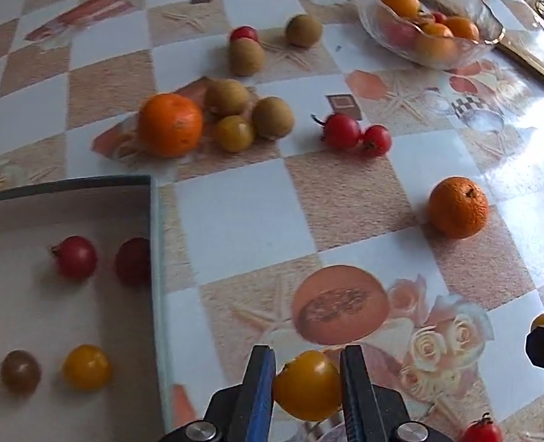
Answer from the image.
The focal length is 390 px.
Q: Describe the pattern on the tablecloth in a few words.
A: checked squares with shell and starfish prints
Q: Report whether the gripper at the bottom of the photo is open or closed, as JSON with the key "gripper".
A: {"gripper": "open"}
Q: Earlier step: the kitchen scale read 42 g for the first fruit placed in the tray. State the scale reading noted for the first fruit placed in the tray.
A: 42 g
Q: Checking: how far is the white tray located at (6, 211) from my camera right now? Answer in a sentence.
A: The depth is 18.3 cm.
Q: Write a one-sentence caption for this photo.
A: A gripper reaches for a small yellow-orange fruit on a table scattered with colourful little fruits.
